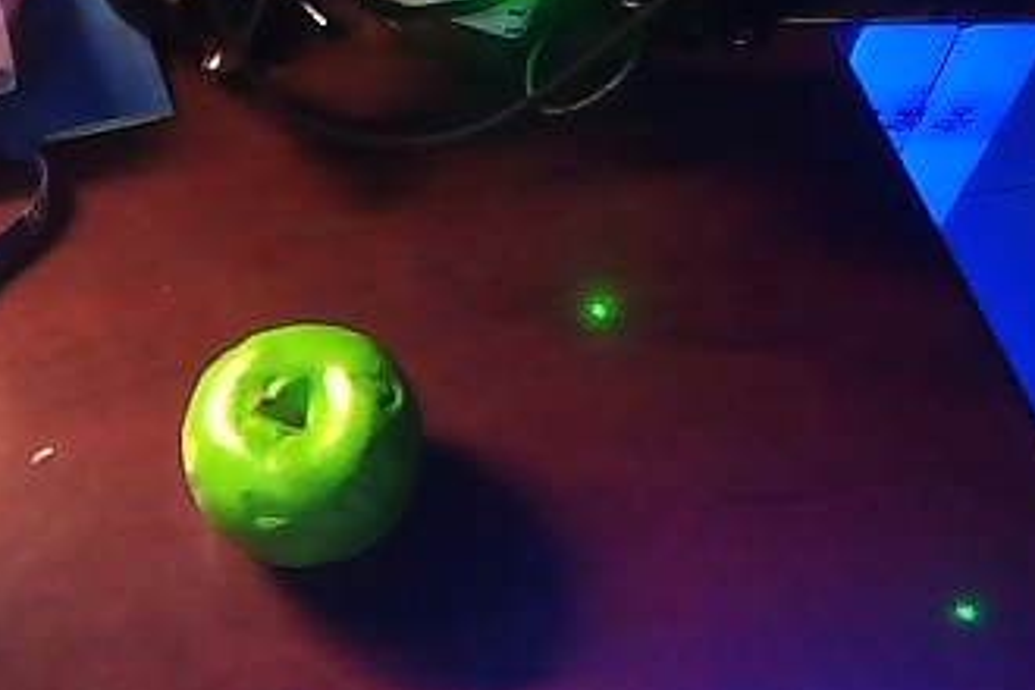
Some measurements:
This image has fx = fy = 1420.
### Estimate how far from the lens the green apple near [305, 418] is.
Roughly 47.1 centimeters from the viewpoint.

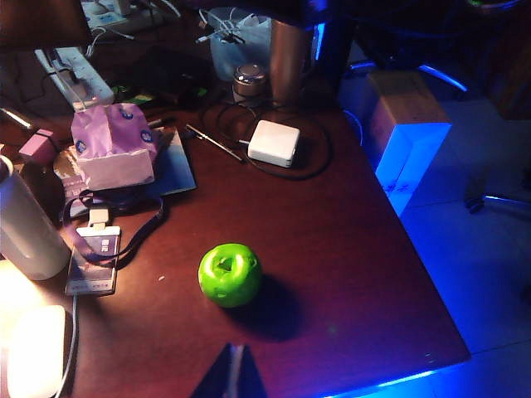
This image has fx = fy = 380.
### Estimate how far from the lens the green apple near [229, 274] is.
Roughly 46.3 centimeters from the viewpoint.

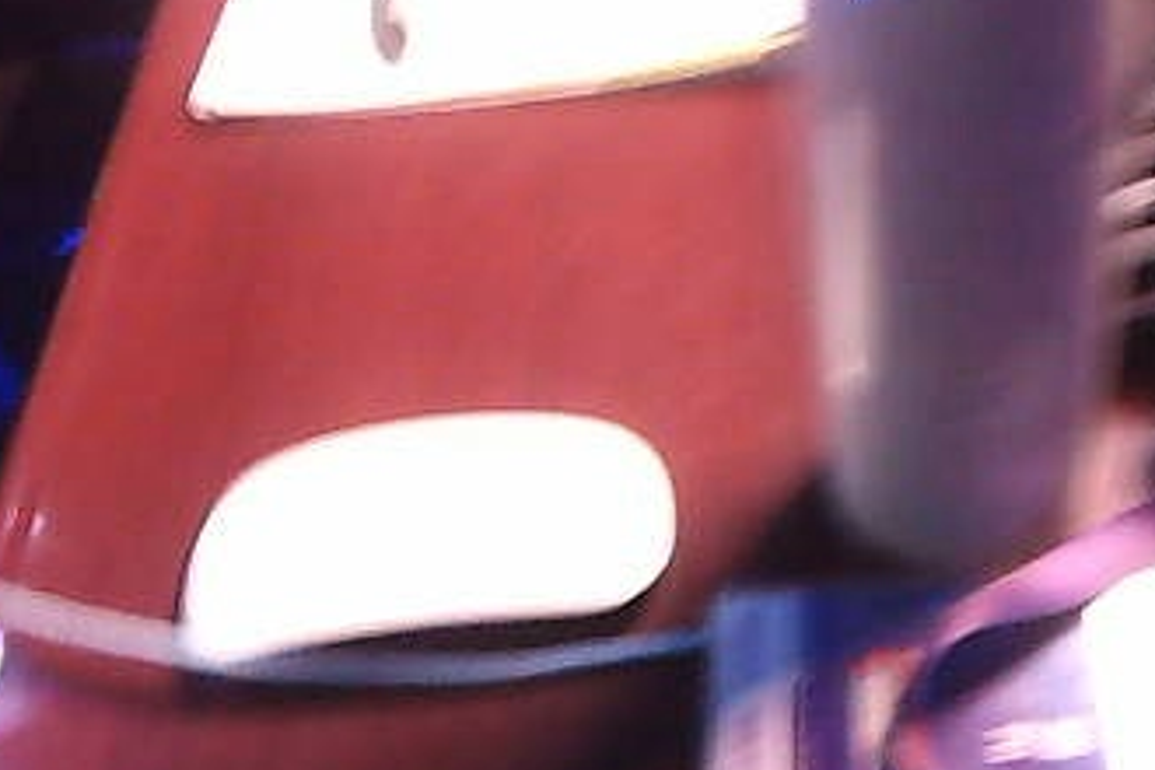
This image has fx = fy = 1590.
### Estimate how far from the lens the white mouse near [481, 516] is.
Roughly 38.1 centimeters from the viewpoint.

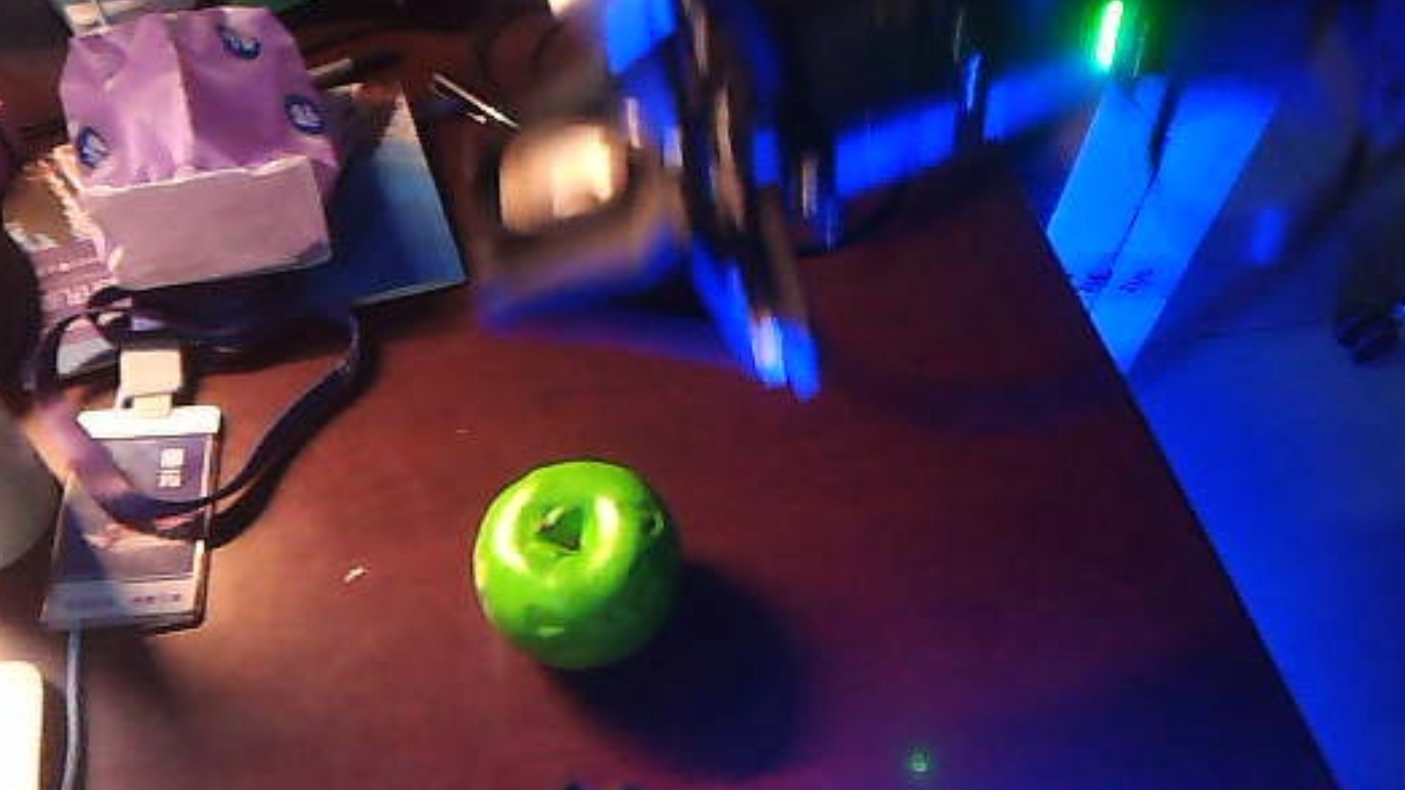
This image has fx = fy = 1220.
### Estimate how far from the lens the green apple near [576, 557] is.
Roughly 46.3 centimeters from the viewpoint.

